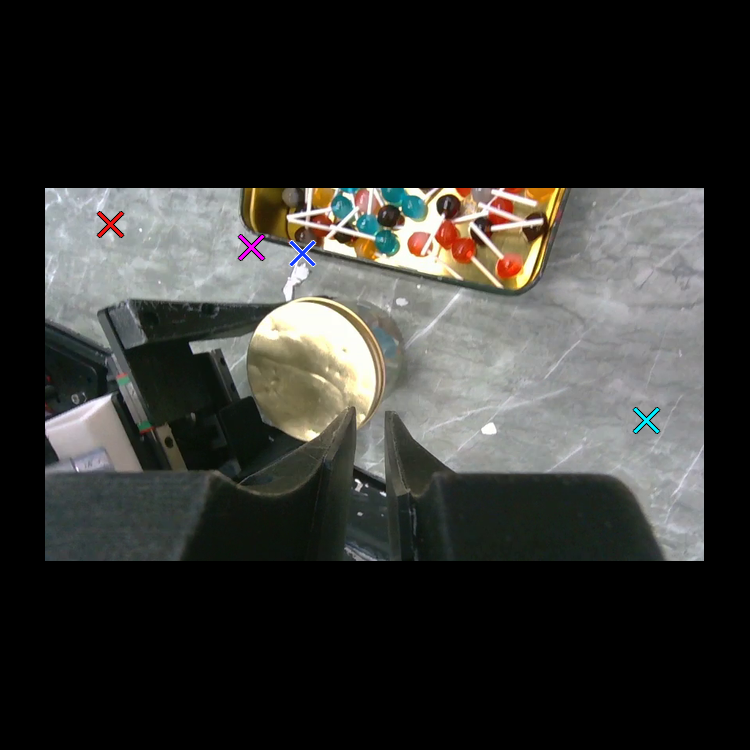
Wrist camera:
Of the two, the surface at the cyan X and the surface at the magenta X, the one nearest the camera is the surface at the cyan X.
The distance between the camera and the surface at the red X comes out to 29.9 cm.
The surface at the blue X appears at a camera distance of 24.9 cm.
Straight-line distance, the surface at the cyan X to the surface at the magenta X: 29.5 cm.
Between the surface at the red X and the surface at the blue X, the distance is 18.9 cm.
